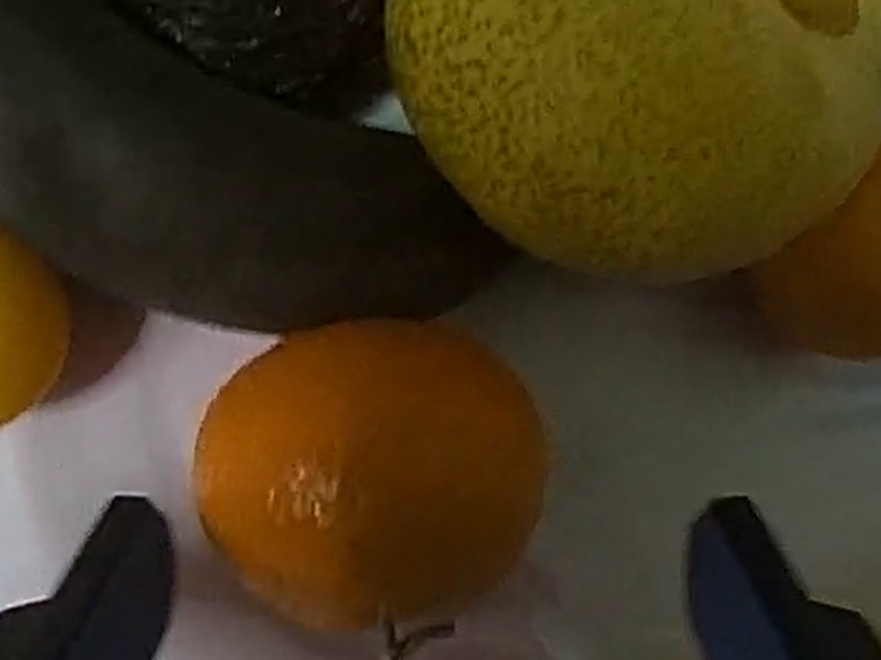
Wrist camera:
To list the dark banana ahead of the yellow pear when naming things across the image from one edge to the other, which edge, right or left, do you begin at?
left

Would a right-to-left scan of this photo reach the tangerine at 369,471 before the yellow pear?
no

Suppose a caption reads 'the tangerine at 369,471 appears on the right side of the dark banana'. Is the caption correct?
yes

